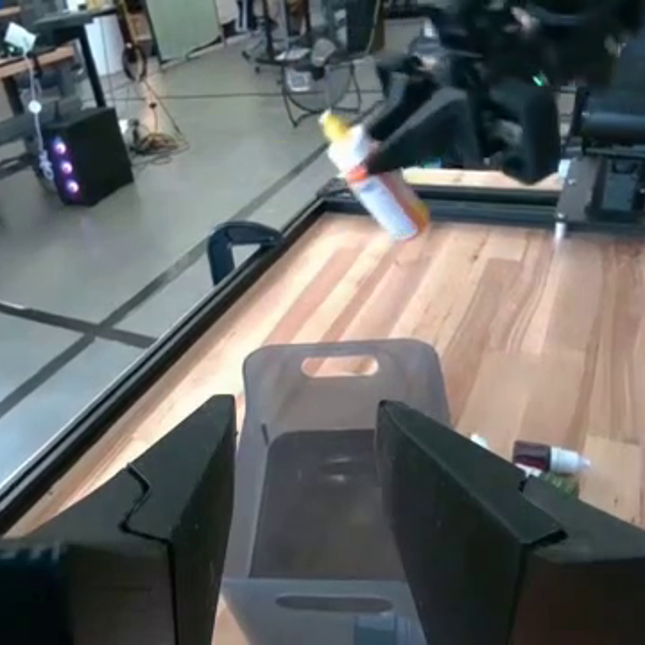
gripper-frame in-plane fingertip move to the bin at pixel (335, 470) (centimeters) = right 4.3, then down 19.2
